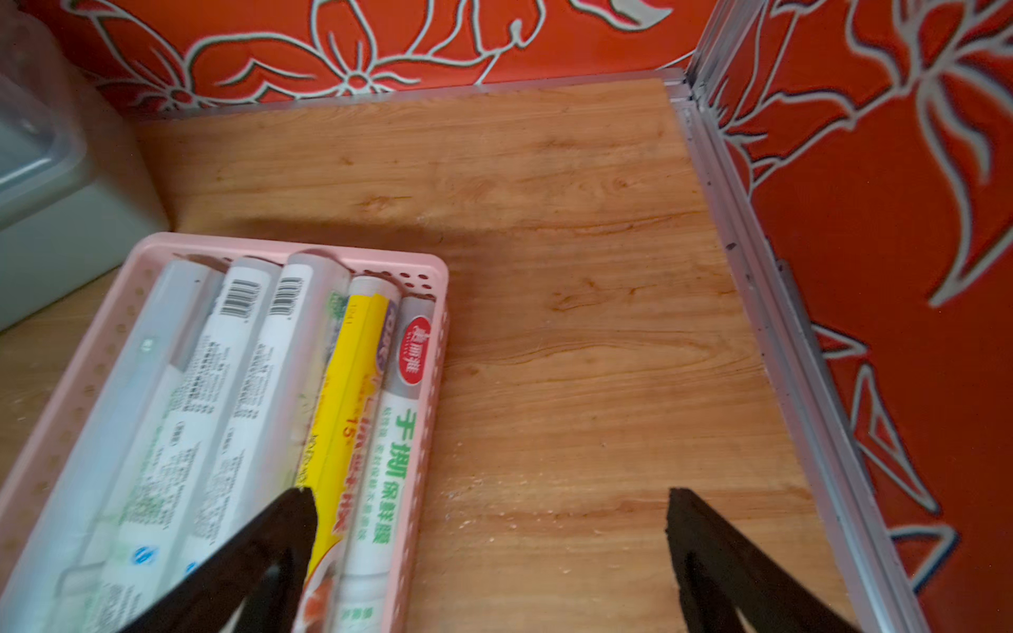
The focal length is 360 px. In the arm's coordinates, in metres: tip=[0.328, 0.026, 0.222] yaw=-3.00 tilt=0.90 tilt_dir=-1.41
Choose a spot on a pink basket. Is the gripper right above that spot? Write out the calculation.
Pink basket: at (417, 271)
Where the gripper would land: (503, 495)
Gap right in the image ≈ -0.067 m
Gap up in the image ≈ 0.148 m
Image right, in the arm's axes = (cos(yaw), sin(yaw)) = (cos(-3.00), sin(-3.00)) = (-0.990, -0.141)
Image up, in the arm's axes = (-sin(yaw), cos(yaw)) = (0.141, -0.990)
Move = gap right × image right + gap up × image up = -0.067 × (-0.990, -0.141) + 0.148 × (0.141, -0.990) = (0.087, -0.137) m
New position = tip + move = (0.328, 0.026) + (0.087, -0.137) = (0.415, -0.111) m
Distance to move = √(0.087² + (-0.137)²) = 0.162 m
Lined up (within 0.02 m)? 0.162 ≥ 0.02, so no
